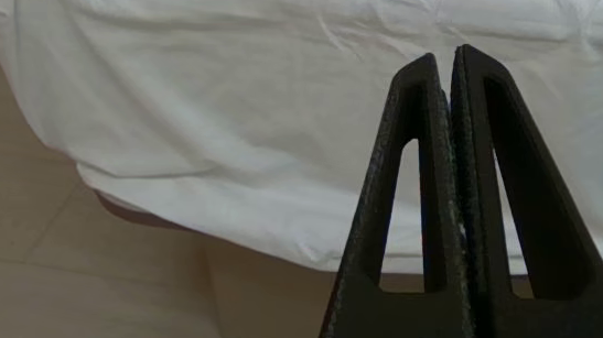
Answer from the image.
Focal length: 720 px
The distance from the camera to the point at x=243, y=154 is 62.2 cm.
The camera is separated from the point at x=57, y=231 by 106.3 cm.
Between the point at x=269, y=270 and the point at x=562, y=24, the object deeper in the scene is the point at x=269, y=270.
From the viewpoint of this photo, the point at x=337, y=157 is 59.7 cm away.
